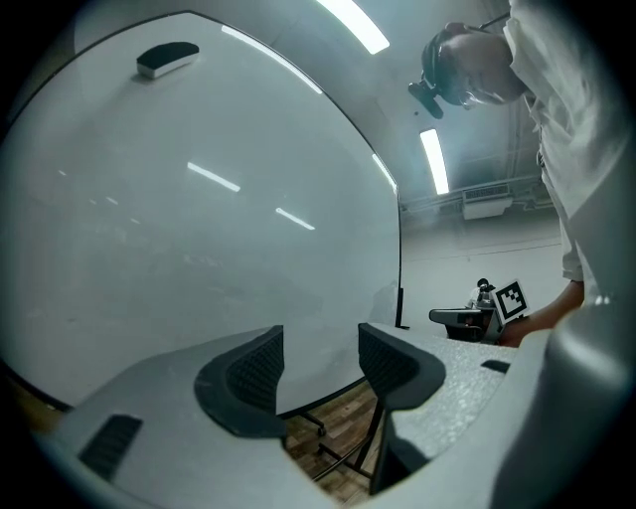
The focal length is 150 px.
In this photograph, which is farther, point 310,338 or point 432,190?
point 432,190

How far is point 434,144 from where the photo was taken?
4.348 feet

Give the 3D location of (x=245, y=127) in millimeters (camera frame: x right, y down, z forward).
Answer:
(-130, -221, 204)

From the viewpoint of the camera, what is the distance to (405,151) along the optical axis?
6.672ft

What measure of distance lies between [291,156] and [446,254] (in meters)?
3.850

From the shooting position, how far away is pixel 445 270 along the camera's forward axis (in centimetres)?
271.3

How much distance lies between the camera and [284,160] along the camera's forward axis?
10.34 inches

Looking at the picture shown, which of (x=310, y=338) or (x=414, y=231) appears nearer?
(x=310, y=338)

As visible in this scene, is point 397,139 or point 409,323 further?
point 409,323

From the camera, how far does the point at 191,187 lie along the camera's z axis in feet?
0.492

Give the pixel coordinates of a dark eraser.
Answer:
(167, 59)

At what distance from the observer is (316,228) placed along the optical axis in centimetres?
31.1

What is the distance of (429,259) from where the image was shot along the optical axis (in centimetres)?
303.4

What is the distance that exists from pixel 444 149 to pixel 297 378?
3.272 meters

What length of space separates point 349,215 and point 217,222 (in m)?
0.323

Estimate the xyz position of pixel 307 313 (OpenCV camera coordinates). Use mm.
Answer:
(-23, 116, 274)

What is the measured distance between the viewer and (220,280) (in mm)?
173

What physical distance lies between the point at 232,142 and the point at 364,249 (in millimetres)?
411
